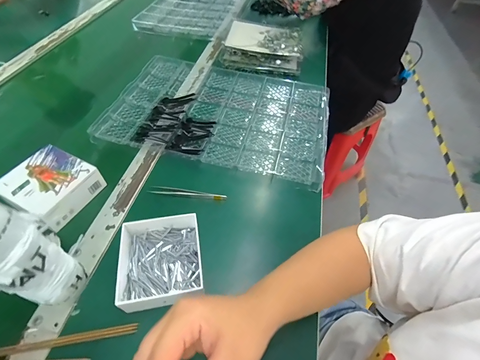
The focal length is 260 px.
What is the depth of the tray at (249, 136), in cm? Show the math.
Opposite edges: (187, 114), (325, 140)
Physical size across the view ≈ 29.7 cm
Apparent size = √((325 − 187)² + (140 − 114)²) = 140 px
Depth = focal length × physical size / apparent size = 260 × 29.7 / 140 = 55.2 cm
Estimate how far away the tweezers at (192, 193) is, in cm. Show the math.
Opposite edges: (149, 189), (227, 198)
Physical size across the view ≈ 12.9 cm
Apparent size = √((227 − 149)² + (198 − 189)²) = 79 px
Depth = focal length × physical size / apparent size = 260 × 12.9 / 79 = 42.5 cm
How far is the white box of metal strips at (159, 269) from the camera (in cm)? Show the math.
Opposite edges: (157, 217), (157, 307)
Physical size across the view ≈ 11.8 cm
Apparent size = 307 − 217 = 90 px
Depth = focal length × physical size / apparent size = 260 × 11.8 / 90 = 34.1 cm
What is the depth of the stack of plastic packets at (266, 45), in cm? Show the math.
Opposite edges: (224, 43), (302, 52)
Physical size across the view ≈ 21.5 cm
Apparent size = √((302 − 224)² + (52 − 43)²) = 79 px
Depth = focal length × physical size / apparent size = 260 × 21.5 / 79 = 70.8 cm
